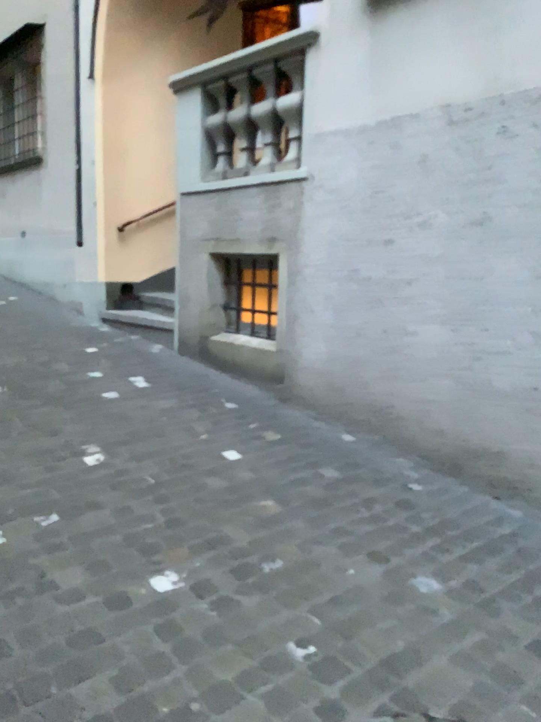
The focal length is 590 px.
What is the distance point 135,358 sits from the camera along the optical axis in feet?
16.2

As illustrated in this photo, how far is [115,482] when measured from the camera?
2.86m

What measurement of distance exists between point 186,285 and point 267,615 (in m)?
3.37

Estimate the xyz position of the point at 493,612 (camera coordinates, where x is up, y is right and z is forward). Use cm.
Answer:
(-95, 82, 217)

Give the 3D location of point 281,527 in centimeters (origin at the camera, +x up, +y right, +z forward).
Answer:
(-77, 5, 262)

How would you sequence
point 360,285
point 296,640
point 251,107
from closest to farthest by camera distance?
point 296,640, point 360,285, point 251,107

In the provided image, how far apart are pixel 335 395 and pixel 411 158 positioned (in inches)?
60.0

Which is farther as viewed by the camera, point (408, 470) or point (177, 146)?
point (177, 146)

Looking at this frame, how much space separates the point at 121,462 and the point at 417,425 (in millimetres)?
1683

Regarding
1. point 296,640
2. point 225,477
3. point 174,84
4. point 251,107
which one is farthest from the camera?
point 174,84

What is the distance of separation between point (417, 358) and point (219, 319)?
200 centimetres

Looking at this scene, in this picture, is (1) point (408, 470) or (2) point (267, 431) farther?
(2) point (267, 431)

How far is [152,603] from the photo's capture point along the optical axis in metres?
2.04

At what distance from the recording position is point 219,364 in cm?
478

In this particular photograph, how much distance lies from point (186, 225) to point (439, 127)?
2.42 meters

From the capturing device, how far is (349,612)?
6.86ft

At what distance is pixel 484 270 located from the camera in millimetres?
3051

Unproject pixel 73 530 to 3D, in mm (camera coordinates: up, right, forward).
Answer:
(-730, -809, 2426)

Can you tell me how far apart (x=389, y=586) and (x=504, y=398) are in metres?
1.26

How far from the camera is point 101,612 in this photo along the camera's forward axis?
6.48 ft

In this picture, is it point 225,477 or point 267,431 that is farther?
point 267,431

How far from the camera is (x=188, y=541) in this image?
7.99 ft

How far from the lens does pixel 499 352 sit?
3031 millimetres
